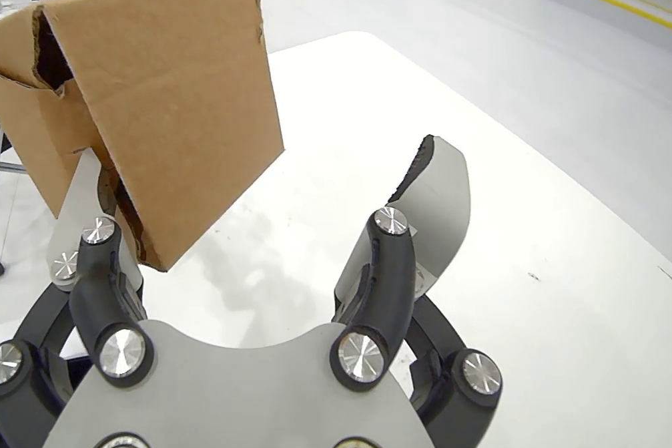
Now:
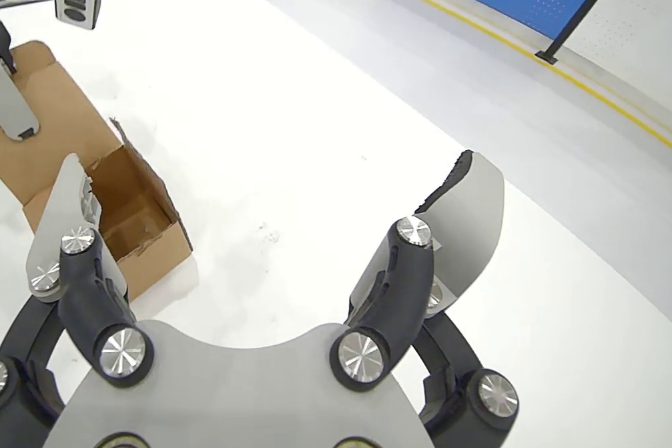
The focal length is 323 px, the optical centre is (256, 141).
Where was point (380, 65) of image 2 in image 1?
[538, 89]
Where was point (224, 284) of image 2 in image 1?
hidden
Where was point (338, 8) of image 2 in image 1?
[481, 20]
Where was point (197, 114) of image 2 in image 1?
[334, 206]
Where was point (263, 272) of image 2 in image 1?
hidden
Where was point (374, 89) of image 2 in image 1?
[545, 175]
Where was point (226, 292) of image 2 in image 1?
hidden
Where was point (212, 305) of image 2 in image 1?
out of view
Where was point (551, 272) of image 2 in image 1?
out of view
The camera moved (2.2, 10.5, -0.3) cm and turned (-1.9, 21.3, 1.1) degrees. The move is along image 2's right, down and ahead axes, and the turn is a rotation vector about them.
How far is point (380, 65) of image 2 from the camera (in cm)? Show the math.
Match in image 1: (538, 89)
Lens distortion: too large to triangulate
Depth ≈ 176.5 cm
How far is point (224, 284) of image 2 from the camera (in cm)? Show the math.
Match in image 1: hidden, so can't triangulate
Depth ≈ 28.6 cm
